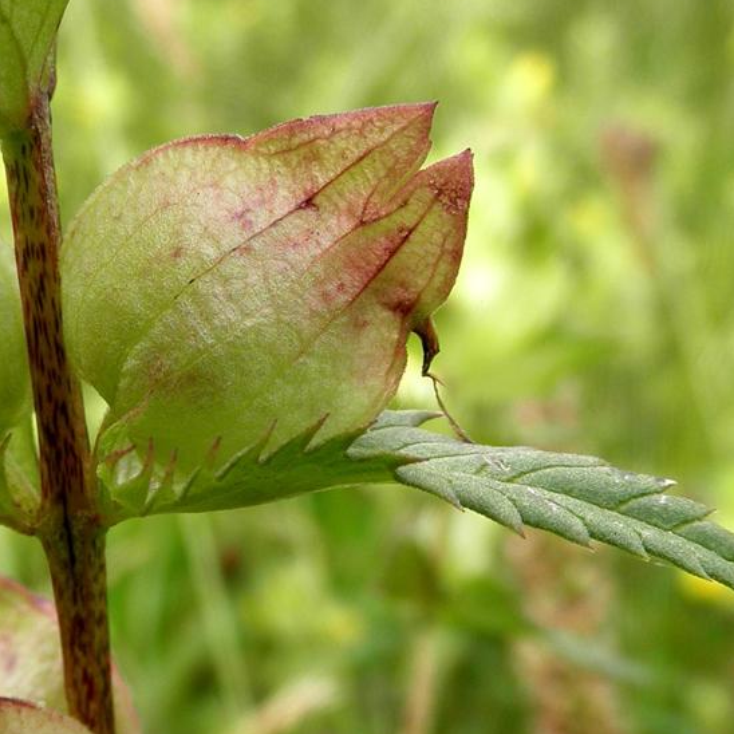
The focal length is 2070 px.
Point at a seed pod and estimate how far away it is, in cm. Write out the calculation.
Position in the image: (261, 281)
Opposite edges: (89, 377), (469, 168)
Span in pixels = sqrt((469 - 89)^2 + (377 - 168)^2) = 434 px
True span: about 1.5 cm
Depth = focal length * true span / span in pixels = 2070 * 1.5 / 434 = 7.2 cm
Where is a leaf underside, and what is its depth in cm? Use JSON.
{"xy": [456, 480], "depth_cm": 7.0}
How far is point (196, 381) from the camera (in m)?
0.07
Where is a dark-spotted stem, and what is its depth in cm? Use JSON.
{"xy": [66, 460], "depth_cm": 7.5}
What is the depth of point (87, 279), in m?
0.07
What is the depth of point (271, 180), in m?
0.07
